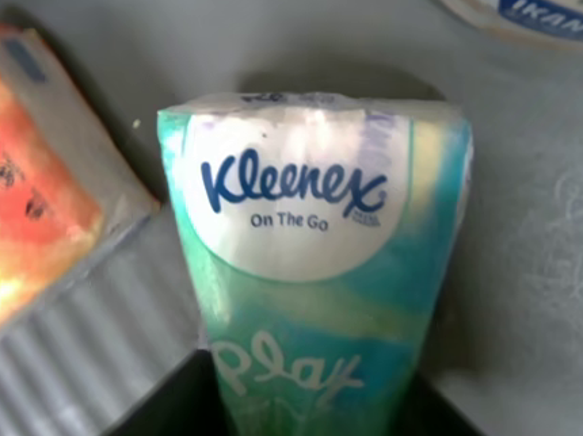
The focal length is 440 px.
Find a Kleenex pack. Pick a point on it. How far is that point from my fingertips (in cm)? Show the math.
Where the fingertips would meet: pixel (302, 364), depth ≈ 9.5 cm
Kleenex pack: pixel (319, 178), depth ≈ 6.3 cm
Forward = object depth - fingertip depth = 6.3 - 9.5 = -3.2 cm
Right of the fingertips ≈ 0.3 cm
Down from the fingertips ≈ -3.8 cm
Total distance = sqrt(forward^2 + right^2 + down^2) = sqrt((-3.2)^2 + 0.3^2 + (-3.8)^2) = 5.0 cm
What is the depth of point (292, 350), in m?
0.07
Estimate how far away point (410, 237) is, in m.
0.07
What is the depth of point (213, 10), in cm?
9.4
